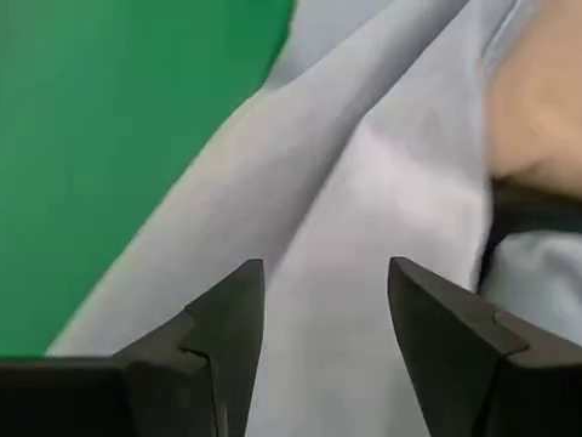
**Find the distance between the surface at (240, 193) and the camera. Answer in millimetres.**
208

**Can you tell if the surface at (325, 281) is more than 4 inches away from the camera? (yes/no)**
Yes.

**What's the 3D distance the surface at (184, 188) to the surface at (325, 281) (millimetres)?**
88

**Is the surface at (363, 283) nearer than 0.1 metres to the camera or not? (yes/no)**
No.

